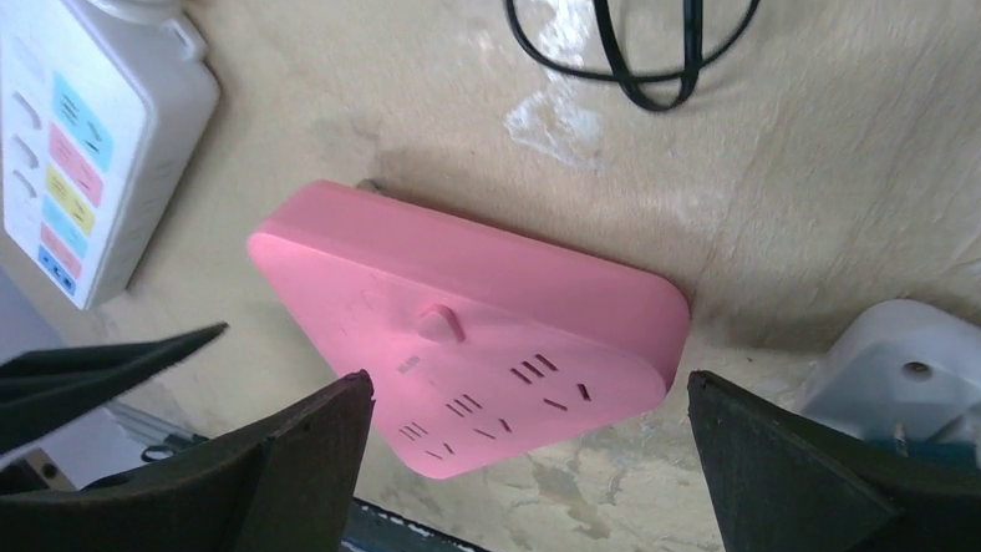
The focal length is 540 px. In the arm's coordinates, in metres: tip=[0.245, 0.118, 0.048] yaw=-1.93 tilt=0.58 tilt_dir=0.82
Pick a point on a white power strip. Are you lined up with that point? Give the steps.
White power strip: pixel (107, 84)
Spot straight below the gripper: (538, 372)
Error right in the image ≈ -0.186 m
Error up in the image ≈ 0.056 m
Image right, in the arm's axes = (cos(yaw), sin(yaw)) = (cos(-1.93), sin(-1.93)) = (-0.352, -0.936)
Image up, in the arm's axes = (-sin(yaw), cos(yaw)) = (0.936, -0.352)
Move = error right × image right + error up × image up = -0.186 × (-0.352, -0.936) + 0.056 × (0.936, -0.352) = (0.118, 0.154) m
New position = tip + move = (0.245, 0.118) + (0.118, 0.154) = (0.363, 0.272) m
Distance to move = √(0.118² + 0.154²) = 0.194 m
Lined up (within 0.02 m)? 0.194 ≥ 0.02, so no
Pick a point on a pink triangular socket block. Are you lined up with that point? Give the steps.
Pink triangular socket block: pixel (514, 339)
Spot straight below the gripper: (538, 372)
Error right in the image ≈ -0.006 m
Error up in the image ≈ 0.012 m
Image right, in the arm's axes = (cos(yaw), sin(yaw)) = (cos(-1.93), sin(-1.93)) = (-0.352, -0.936)
Image up, in the arm's axes = (-sin(yaw), cos(yaw)) = (0.936, -0.352)
Move = error right × image right + error up × image up = -0.006 × (-0.352, -0.936) + 0.012 × (0.936, -0.352) = (0.013, 0.001) m
New position = tip + move = (0.245, 0.118) + (0.013, 0.001) = (0.258, 0.119) m
Distance to move = √(0.013² + 0.001²) = 0.013 m
Lined up (within 0.02 m)? 0.013 < 0.02, so yes
